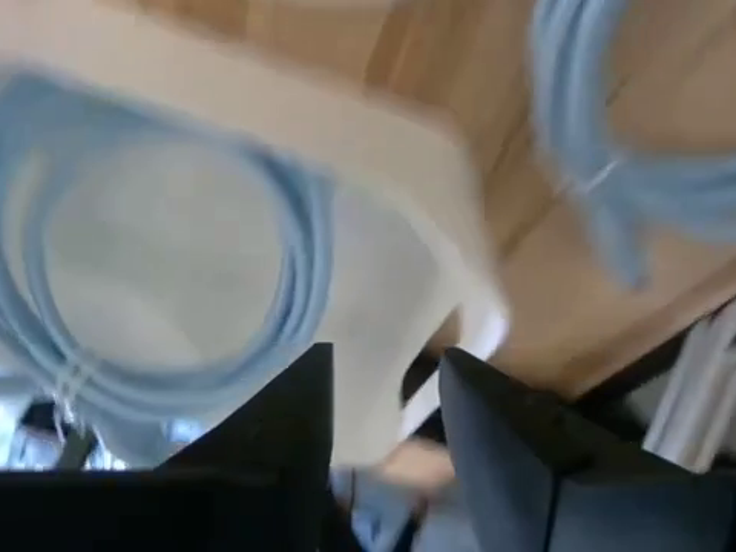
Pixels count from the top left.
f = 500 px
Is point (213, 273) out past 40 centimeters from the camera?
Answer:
no
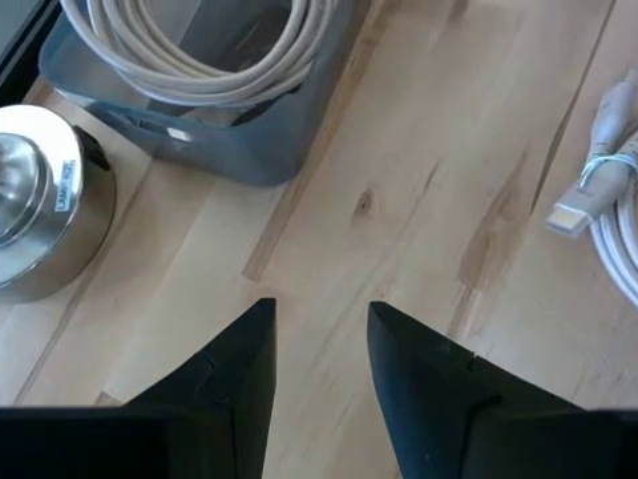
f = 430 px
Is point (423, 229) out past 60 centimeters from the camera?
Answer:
no
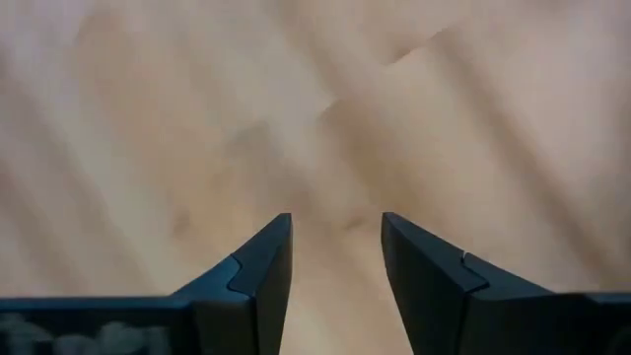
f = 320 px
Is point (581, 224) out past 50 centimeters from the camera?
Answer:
no
